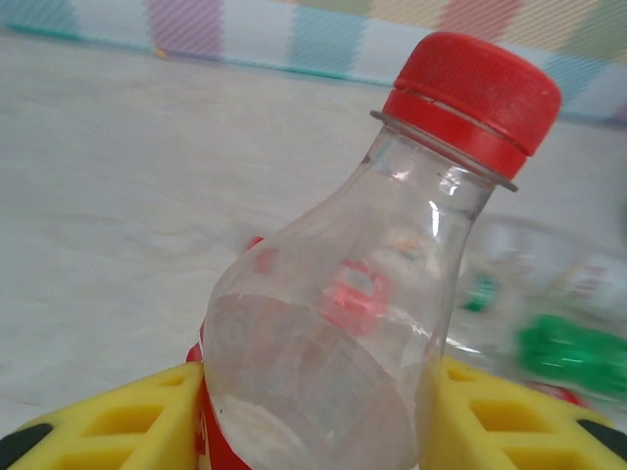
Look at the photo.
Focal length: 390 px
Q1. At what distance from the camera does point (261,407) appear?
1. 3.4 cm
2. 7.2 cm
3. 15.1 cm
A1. 2.

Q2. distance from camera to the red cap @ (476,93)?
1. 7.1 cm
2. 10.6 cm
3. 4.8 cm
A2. 1.

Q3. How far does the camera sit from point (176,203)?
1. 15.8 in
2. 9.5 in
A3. 1.

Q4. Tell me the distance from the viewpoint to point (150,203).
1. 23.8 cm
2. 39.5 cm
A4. 2.

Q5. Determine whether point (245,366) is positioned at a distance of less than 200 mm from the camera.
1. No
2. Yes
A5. 2.

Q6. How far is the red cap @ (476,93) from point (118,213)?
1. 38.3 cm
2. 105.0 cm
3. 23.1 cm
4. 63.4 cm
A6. 1.

